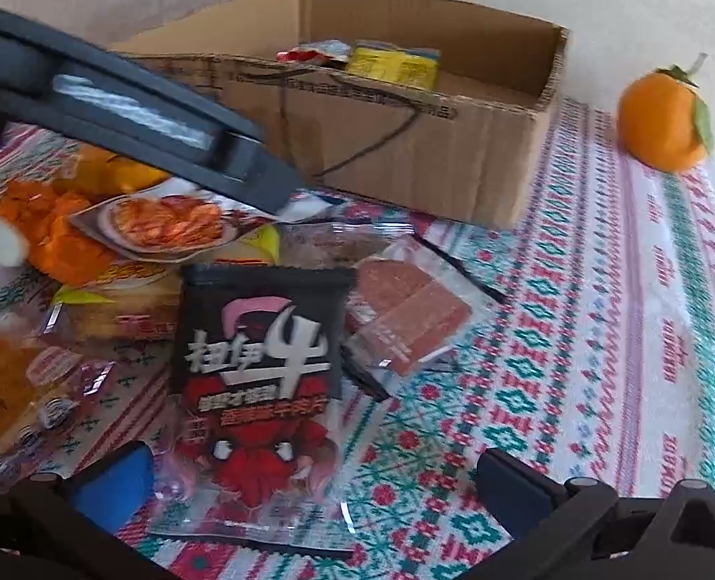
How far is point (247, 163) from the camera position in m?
0.132

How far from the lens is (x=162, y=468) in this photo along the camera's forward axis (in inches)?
5.11

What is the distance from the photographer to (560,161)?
333mm

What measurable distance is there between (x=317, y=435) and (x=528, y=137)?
0.148 meters

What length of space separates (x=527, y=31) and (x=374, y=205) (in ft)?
0.829

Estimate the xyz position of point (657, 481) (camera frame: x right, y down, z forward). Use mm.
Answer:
(113, 67, 151)

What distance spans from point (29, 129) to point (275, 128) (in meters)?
0.246

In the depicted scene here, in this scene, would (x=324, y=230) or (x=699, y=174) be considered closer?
(x=324, y=230)

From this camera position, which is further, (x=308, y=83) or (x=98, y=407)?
(x=308, y=83)

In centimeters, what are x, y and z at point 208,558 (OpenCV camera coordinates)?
(-4.1, 7.6, 12.3)

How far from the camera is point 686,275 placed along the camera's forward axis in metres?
0.250

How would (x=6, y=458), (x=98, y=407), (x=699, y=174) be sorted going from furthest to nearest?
(x=699, y=174) → (x=98, y=407) → (x=6, y=458)

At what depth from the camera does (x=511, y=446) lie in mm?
161

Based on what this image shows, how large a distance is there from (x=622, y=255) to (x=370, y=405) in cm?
17.8

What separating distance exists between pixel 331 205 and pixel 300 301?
113 mm

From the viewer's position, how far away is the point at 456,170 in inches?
8.65

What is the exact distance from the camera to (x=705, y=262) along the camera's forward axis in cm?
26.1

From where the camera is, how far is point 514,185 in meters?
0.214

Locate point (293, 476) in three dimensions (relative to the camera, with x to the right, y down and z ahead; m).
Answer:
(-0.017, 0.050, 0.127)

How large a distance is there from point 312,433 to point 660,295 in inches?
8.03

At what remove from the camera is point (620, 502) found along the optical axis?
79 millimetres

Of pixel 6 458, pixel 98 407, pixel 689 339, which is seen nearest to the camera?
pixel 6 458

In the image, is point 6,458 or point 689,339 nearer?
point 6,458
